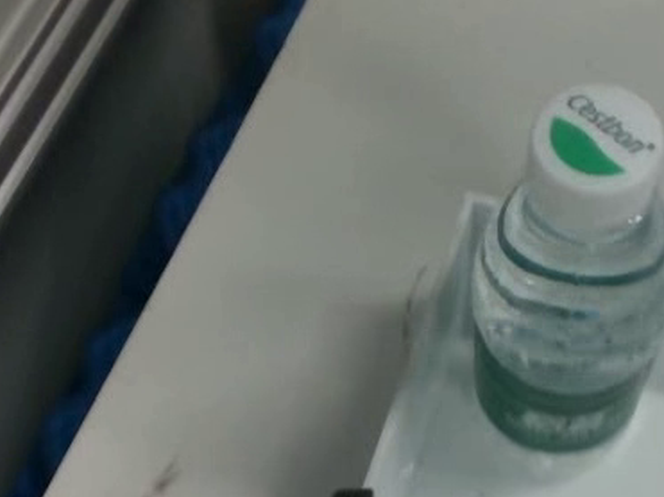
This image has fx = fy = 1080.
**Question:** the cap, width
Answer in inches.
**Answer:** The real-world width of the cap is close to 1.3 inches.

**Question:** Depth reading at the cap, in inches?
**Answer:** Looking through the camera, the cap is about 10.6 inches away.

